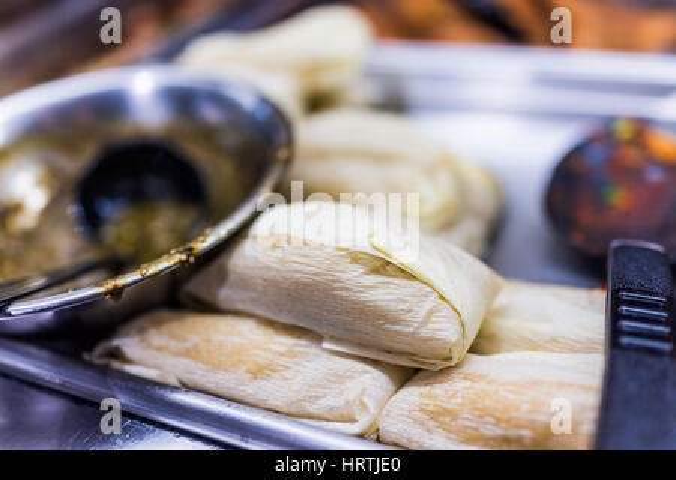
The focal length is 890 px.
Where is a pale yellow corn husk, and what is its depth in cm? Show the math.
Location: (355, 284)
Opposite edges: (220, 257), (484, 311)
Apparent span = √((484 - 220)² + (311 - 257)²) = 269 px
Real span ≈ 11.5 cm
Distance from the camera = focal length · real span / apparent span = 890 · 11.5 / 269 = 38.0 cm
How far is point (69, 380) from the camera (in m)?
0.40
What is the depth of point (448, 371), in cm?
37.2
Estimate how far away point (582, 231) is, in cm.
51.5
